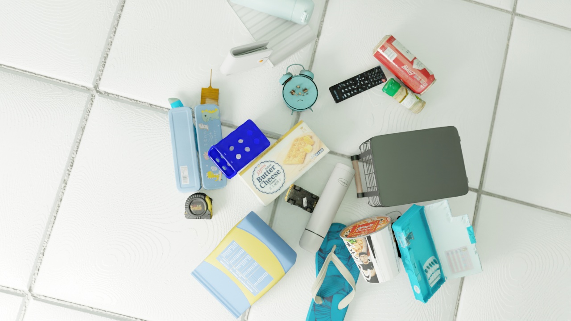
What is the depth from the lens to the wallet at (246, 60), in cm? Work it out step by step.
Edge pixels: (222, 63), (272, 51)
Real size across the line of sight ≈ 12.6 cm
Size in the image = √((272 − 222)² + (63 − 51)²) = 51 px
Focal length ≈ 410 px
Distance from the camera = focal length × real size ÷ size in the image = 410 × 12.6 ÷ 51 = 101.3 cm
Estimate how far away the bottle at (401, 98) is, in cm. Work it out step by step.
Edge pixels: (385, 83), (422, 109)
Real size across the line of sight ≈ 11.6 cm
Size in the image = √((422 − 385)² + (109 − 83)²) = 45 px
Distance from the camera = focal length × real size ÷ size in the image = 410 × 11.6 ÷ 45 = 105.7 cm
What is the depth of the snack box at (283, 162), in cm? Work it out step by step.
Edge pixels: (251, 191), (316, 135)
Real size across the line of sight ≈ 20.8 cm
Size in the image = √((316 − 251)² + (191 − 135)²) = 86 px
Distance from the camera = focal length × real size ÷ size in the image = 410 × 20.8 ÷ 86 = 99.2 cm
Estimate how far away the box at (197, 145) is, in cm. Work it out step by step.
Edge pixels: (177, 98), (186, 192)
Real size across the line of sight ≈ 22.8 cm
Size in the image = √((186 − 177)² + (192 − 98)²) = 94 px
Distance from the camera = focal length × real size ÷ size in the image = 410 × 22.8 ÷ 94 = 99.4 cm
